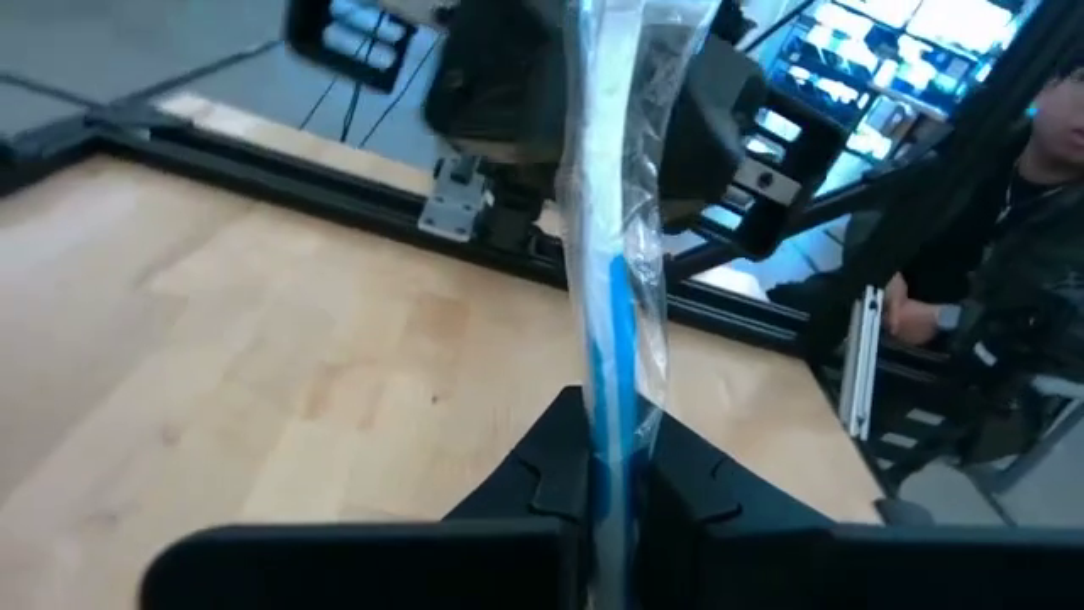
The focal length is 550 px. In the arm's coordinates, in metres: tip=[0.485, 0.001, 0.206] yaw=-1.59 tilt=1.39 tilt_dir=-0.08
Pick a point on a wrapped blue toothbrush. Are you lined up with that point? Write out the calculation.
Wrapped blue toothbrush: at (612, 290)
Where the gripper would land, going straight down: (597, 406)
Error right in the image ≈ -0.009 m, after correcting for the viewing angle (in raw pixels, the point is right of the landing spot)
Error up in the image ≈ -0.008 m, after correcting for the viewing angle (in raw pixels, the point is above the landing spot)
Image right, in the arm's axes = (cos(yaw), sin(yaw)) = (cos(-1.59), sin(-1.59)) = (-0.019, -1.000)
Image up, in the arm's axes = (-sin(yaw), cos(yaw)) = (1.000, -0.019)
Move = error right × image right + error up × image up = -0.009 × (-0.019, -1.000) + (-0.008) × (1.000, -0.019) = (-0.008, 0.009) m
Target = tip + move = (0.485, 0.001) + (-0.008, 0.009) = (0.477, 0.010) m
Distance to move = √((-0.008)² + 0.009²) = 0.012 m
Lined up (within 0.02 m)? 0.012 < 0.02, so yes
